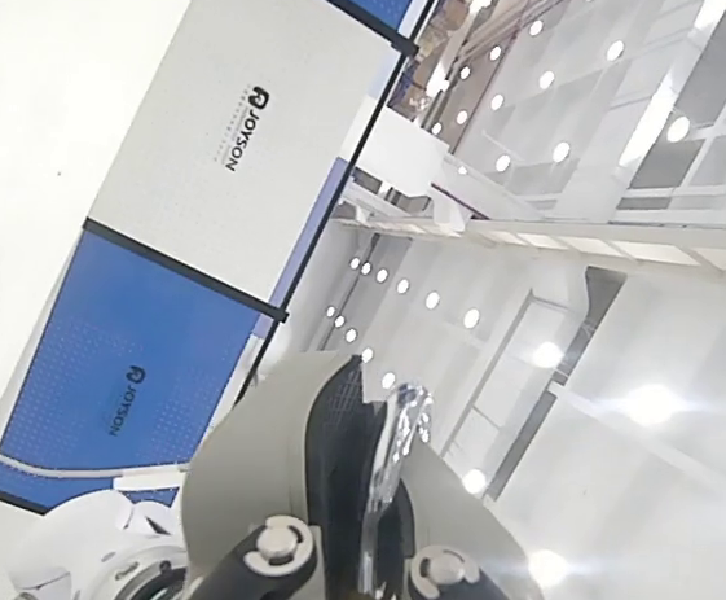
For the log: distance between the point at (567,566) and the point at (527,468)? [feet]

5.4

How far back from the lens is the point at (567,566)? [feet]

25.0

How far back from the lens is the point at (333,279)? [feet]

41.2

